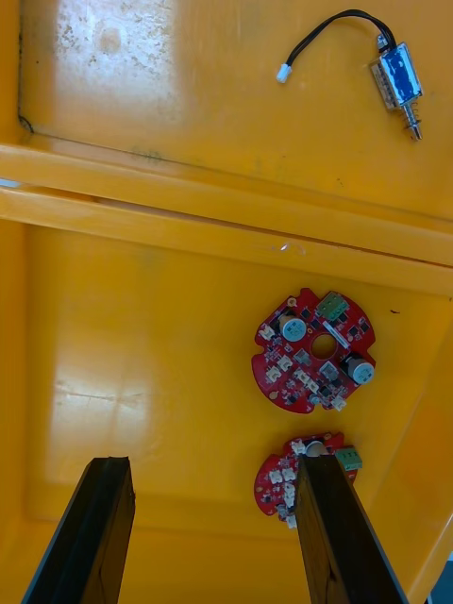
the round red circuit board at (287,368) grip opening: 9 centimetres
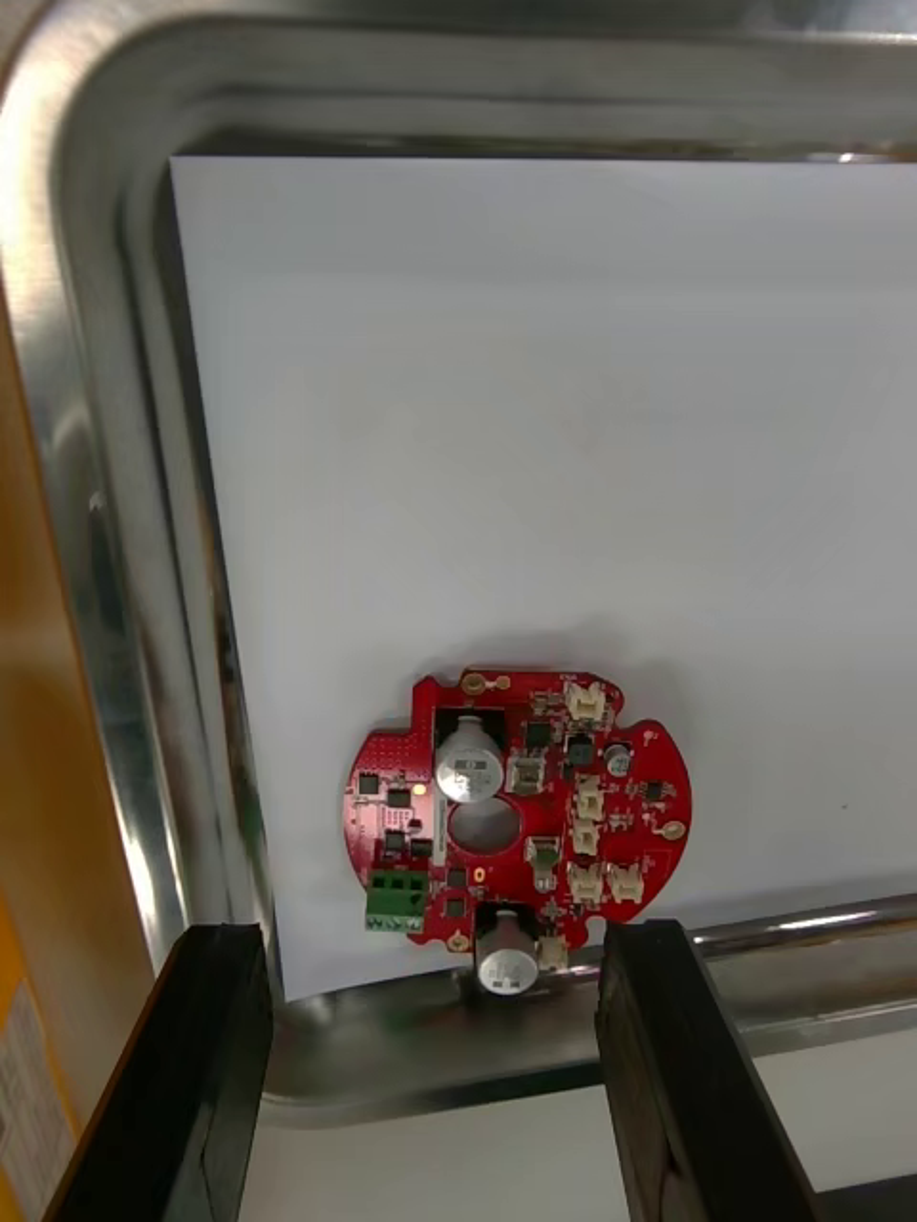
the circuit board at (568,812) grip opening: 9 centimetres
